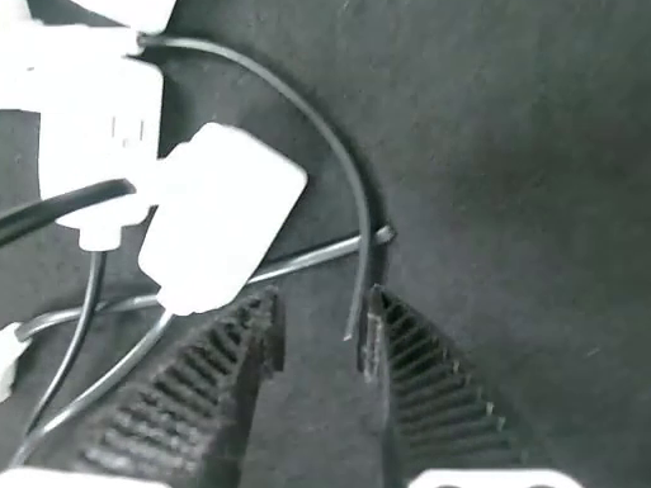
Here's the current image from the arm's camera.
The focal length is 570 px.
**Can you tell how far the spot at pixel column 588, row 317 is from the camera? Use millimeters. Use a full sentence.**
From the viewpoint of this photo, the spot at pixel column 588, row 317 is 160 millimeters away.

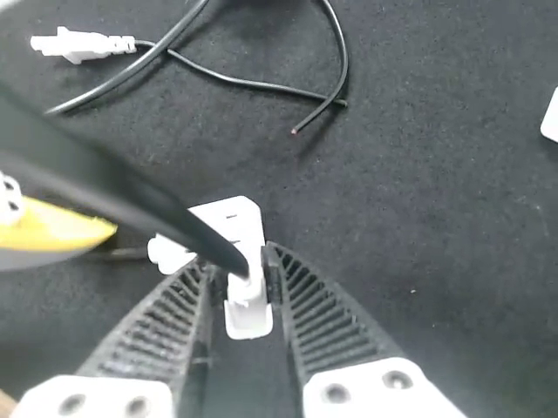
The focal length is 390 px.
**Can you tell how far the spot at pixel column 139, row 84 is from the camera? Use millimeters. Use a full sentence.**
From the viewpoint of this photo, the spot at pixel column 139, row 84 is 227 millimeters away.

